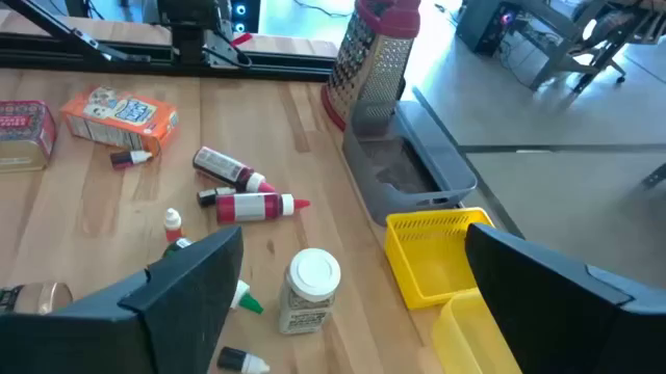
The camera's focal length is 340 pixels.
how far is the white-capped bottle at 309,291 in front of gripper along the direction its pointing
=> 13.4 centimetres in the pointing direction.
The white-capped bottle at 309,291 — how much sideways and how much up or down to line up?
=> 2.9 centimetres left and 12.5 centimetres down, then it's aligned.
